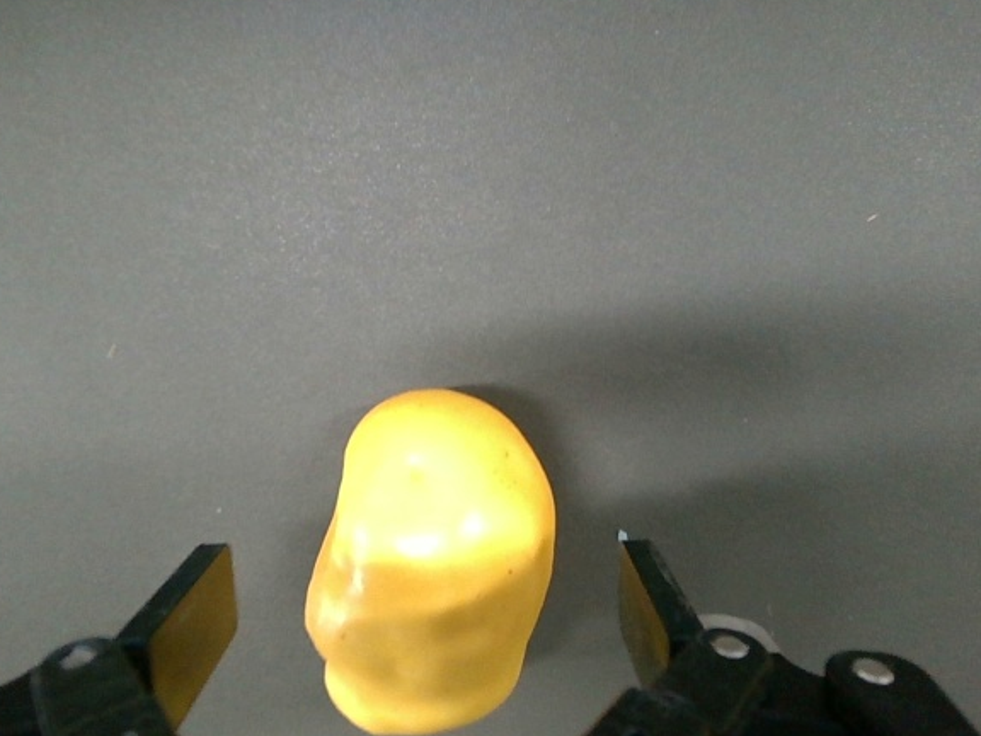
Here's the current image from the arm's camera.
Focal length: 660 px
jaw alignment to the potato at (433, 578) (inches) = 0.1 right / 0.3 up
